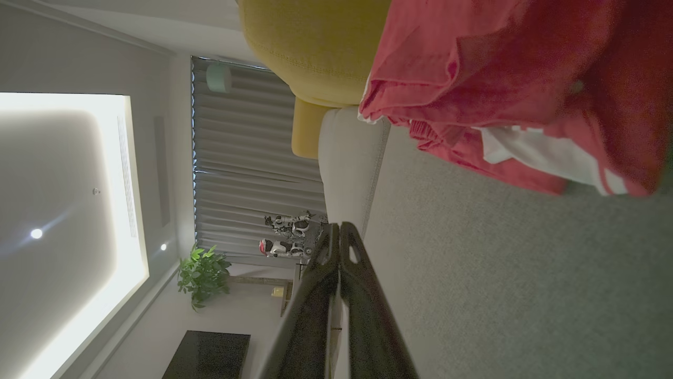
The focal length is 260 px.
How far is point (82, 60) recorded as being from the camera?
6.625 ft

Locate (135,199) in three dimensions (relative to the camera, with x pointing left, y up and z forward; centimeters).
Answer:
(229.2, 13.5, 291.5)

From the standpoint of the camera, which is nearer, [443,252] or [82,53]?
[443,252]

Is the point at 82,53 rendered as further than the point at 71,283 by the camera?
No

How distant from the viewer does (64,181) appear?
2.110 metres

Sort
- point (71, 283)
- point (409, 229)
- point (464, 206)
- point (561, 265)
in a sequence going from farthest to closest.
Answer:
point (71, 283) → point (409, 229) → point (464, 206) → point (561, 265)

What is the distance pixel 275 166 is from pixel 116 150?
1.826 metres

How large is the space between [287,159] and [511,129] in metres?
3.830

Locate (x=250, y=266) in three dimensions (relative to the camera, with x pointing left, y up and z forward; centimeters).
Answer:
(139.2, -88.9, 418.6)

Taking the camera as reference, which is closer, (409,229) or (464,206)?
(464,206)

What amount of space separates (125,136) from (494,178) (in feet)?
11.314

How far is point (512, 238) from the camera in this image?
155 millimetres

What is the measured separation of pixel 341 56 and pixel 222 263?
11.527 ft

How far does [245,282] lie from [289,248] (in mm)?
785

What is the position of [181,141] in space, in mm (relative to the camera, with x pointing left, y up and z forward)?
(2145, 956, 3556)

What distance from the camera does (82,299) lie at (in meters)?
2.467

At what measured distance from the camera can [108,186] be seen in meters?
2.618

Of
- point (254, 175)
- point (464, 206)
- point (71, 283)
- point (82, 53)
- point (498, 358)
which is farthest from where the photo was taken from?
point (254, 175)

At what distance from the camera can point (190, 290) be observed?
3.356 meters

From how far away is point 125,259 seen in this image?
3052 millimetres

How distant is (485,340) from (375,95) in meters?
0.177

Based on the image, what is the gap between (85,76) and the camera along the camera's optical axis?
2074 mm

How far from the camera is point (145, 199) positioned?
315.2 cm
